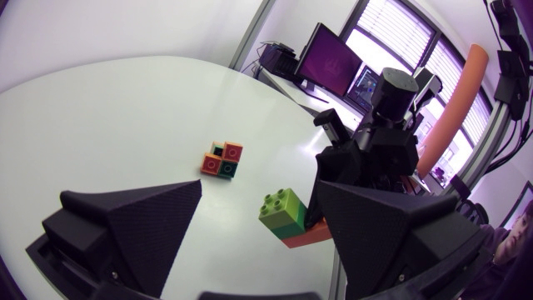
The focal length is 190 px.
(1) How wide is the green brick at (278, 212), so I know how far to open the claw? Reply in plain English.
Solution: To fit around the green brick at (278, 212), the fingers should spread 4.1 centimeters.
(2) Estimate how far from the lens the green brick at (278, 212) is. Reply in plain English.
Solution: The range from the camera to the green brick at (278, 212) is 15.6 centimeters.
